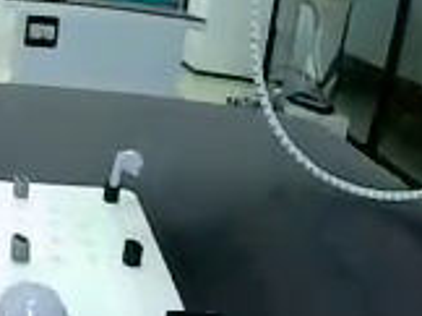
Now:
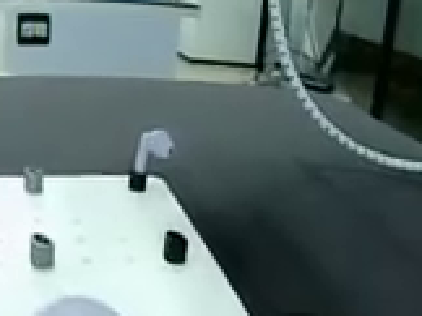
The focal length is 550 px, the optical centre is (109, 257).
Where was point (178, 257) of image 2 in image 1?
[134, 261]
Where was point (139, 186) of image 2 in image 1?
[112, 198]
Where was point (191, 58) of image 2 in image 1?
[196, 69]
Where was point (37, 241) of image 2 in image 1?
[17, 239]
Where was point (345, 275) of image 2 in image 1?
[283, 287]
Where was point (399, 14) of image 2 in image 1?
[404, 40]
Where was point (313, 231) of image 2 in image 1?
[263, 246]
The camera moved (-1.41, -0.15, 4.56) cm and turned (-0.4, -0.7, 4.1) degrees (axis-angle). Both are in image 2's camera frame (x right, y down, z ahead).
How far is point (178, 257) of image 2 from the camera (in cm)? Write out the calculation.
Same point in image 1: (134, 261)
Lens distortion: small
With the camera's turn undone = (134, 261) rotated by (0.4, 0.7, -4.1) degrees = (141, 255)
Parallax in x = 141 − 178 = -37 px
Pixels from centre = 141 − 109 = 32 px
Depth = (focal length × move right − pixels from centre × move ahead) / parallax = (550 × (-1.41) − 32 × 4.56) / (-37) = (-775.5 − 145.92) / (-37) = -921.42 / (-37) = 24.9 cm
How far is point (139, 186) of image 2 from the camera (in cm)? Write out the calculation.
Same point in image 1: (112, 198)
Lens distortion: small
With the camera's turn undone = (112, 198) rotated by (0.4, 0.7, -4.1) degrees = (114, 194)
Parallax in x = 114 − 139 = -25 px
Pixels from centre = 114 − 109 = 5 px
Depth = (focal length × move right − pixels from centre × move ahead) / parallax = (550 × (-1.41) − 5 × 4.56) / (-25) = (-775.5 − 22.8) / (-25) = -798.3 / (-25) = 31.9 cm
